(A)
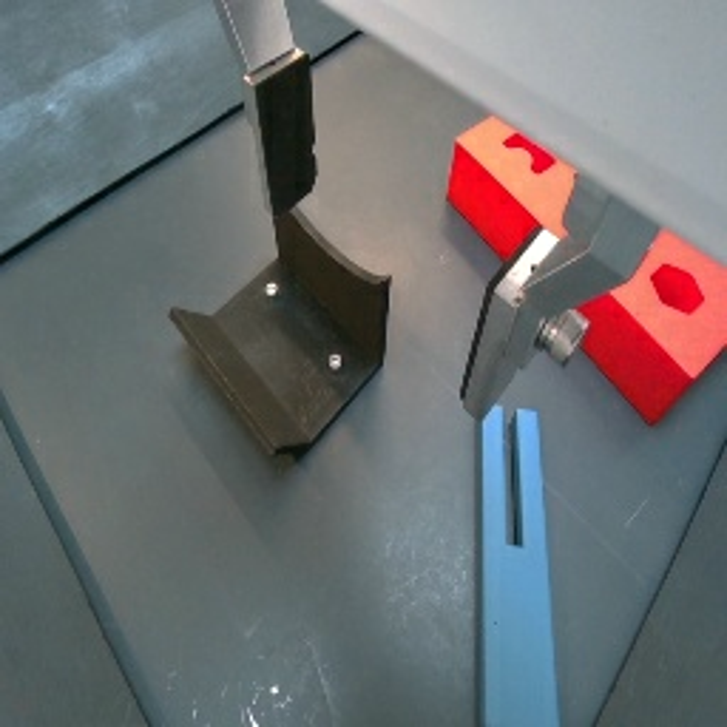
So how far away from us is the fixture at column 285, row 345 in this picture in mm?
Roughly 344 millimetres.
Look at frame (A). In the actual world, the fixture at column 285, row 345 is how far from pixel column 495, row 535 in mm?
About 182 millimetres apart.
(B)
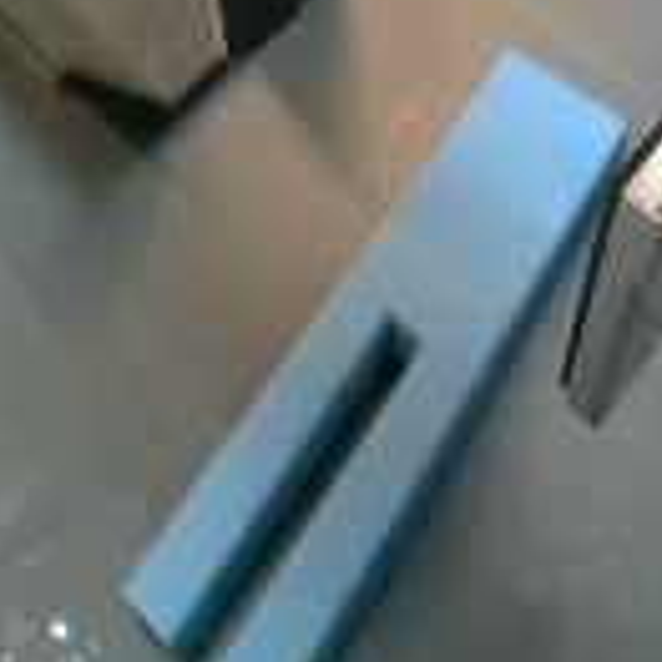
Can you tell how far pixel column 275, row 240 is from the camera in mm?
It's about 221 millimetres away.
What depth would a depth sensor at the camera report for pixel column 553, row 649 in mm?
Depth: 169 millimetres.
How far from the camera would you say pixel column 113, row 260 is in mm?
About 223 millimetres from the camera.
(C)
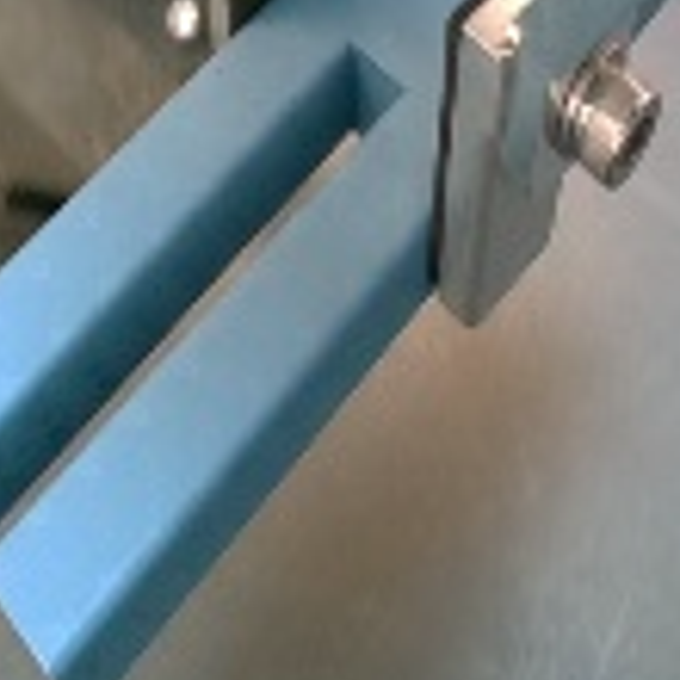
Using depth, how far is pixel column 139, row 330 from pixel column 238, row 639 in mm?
98 millimetres or so.
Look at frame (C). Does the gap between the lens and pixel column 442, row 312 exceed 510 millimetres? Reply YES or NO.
NO
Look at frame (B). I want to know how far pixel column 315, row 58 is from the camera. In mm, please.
Somewhere near 249 millimetres.
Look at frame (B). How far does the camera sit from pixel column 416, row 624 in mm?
Depth: 174 millimetres.
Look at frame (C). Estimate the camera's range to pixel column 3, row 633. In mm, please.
I'd say 215 millimetres.
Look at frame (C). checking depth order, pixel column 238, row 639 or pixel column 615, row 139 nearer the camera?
The closer one is pixel column 615, row 139.
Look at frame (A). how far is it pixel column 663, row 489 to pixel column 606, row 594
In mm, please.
Somewhere around 77 millimetres.
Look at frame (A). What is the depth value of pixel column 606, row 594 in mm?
About 273 millimetres.
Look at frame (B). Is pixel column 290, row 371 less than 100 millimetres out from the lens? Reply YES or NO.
NO
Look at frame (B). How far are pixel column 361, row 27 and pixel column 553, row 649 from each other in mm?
It's about 156 millimetres.
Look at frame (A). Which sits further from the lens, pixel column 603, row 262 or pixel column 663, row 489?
Pixel column 663, row 489, it's more distant.
